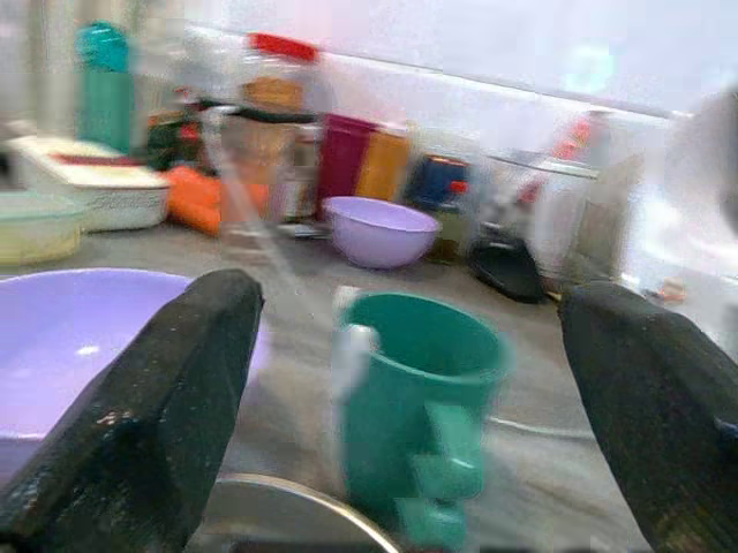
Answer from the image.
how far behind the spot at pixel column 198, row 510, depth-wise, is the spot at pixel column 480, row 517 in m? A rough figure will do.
0.16 meters.
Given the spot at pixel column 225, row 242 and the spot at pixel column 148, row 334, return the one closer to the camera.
The spot at pixel column 148, row 334.
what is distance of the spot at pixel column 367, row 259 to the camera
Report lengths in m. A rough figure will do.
0.55 meters.
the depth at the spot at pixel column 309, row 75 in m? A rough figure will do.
0.71 meters.
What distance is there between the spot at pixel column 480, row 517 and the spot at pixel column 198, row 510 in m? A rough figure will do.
0.20 meters.
